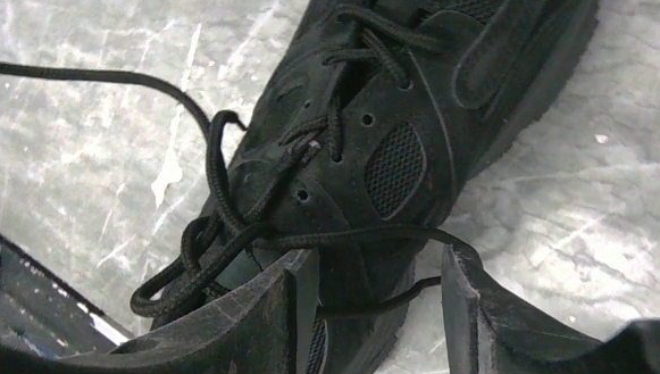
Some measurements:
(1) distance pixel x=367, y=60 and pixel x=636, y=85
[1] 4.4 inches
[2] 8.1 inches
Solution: 1
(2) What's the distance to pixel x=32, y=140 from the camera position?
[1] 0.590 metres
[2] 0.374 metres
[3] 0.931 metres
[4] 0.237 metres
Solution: 2
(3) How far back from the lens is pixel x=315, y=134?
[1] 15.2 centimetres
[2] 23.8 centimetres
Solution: 1
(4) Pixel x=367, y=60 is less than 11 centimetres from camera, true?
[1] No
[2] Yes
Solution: 1
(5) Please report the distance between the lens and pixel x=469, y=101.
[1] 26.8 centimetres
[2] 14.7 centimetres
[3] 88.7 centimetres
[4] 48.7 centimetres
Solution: 2
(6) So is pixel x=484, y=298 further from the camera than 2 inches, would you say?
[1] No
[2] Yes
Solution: 2
